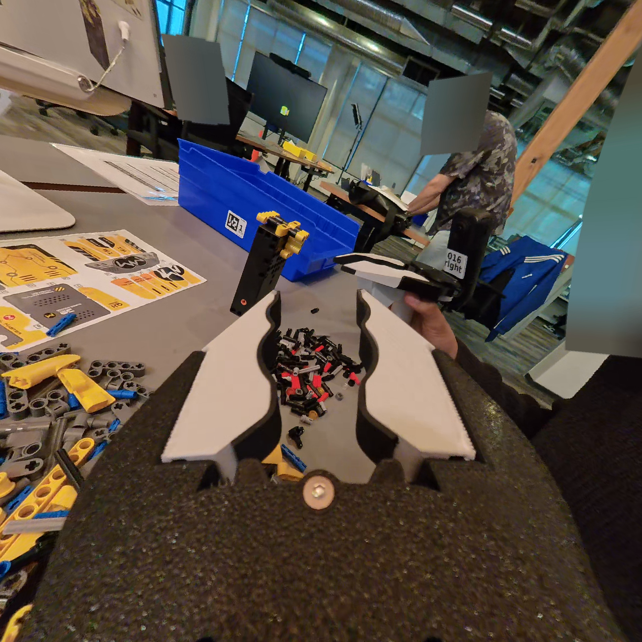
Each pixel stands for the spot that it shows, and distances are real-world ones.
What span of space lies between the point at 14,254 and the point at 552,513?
376 millimetres

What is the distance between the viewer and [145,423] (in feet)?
0.23

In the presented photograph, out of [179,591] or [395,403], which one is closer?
[179,591]

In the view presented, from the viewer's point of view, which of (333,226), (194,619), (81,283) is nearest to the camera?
(194,619)

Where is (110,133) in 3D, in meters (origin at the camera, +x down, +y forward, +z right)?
(-2.162, 3.112, -2.428)

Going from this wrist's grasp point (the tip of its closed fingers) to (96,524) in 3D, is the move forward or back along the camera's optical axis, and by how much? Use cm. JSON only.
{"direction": "back", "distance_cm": 10.2}

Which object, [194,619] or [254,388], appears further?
[254,388]

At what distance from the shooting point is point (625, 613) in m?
0.16

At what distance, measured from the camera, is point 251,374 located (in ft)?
0.27

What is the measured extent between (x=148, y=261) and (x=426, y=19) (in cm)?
564.2

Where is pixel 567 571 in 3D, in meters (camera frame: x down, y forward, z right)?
(0.042, 0.045, 0.042)

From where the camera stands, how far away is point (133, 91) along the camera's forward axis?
0.29 meters

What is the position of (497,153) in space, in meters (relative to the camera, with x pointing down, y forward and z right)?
(-0.874, 1.404, 0.921)

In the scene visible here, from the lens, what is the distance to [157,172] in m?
0.57

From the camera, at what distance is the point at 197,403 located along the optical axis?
7.4cm

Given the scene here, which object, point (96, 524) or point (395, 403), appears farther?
point (395, 403)

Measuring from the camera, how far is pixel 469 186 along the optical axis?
4.936 feet

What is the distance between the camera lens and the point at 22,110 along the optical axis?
98.77 inches

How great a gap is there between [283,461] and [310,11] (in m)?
7.50

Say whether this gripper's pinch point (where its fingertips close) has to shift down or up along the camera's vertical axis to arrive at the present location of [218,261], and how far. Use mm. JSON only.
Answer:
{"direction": "up", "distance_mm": 72}

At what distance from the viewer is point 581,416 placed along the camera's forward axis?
252 mm

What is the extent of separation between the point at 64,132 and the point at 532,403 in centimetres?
390.2

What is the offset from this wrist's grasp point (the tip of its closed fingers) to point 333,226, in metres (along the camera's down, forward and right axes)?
(-0.186, 0.420, 0.027)

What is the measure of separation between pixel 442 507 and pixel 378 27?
242.92 inches

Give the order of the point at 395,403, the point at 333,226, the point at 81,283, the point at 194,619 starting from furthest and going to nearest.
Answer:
the point at 333,226 > the point at 81,283 > the point at 395,403 > the point at 194,619

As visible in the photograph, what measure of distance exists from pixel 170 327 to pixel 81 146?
3.35 metres

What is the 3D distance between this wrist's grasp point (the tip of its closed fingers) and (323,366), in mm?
157
